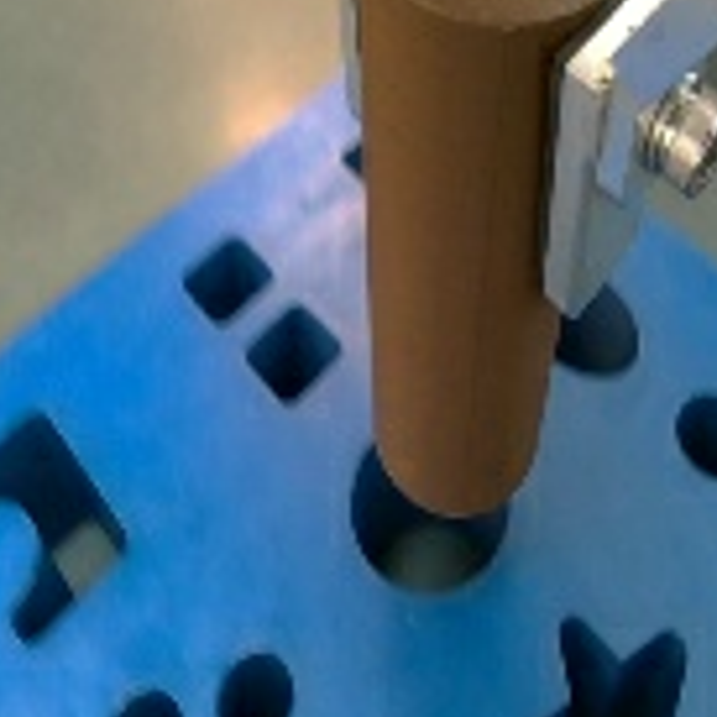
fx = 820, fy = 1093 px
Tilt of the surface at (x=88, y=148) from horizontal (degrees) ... 0 degrees
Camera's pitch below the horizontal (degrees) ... 52 degrees
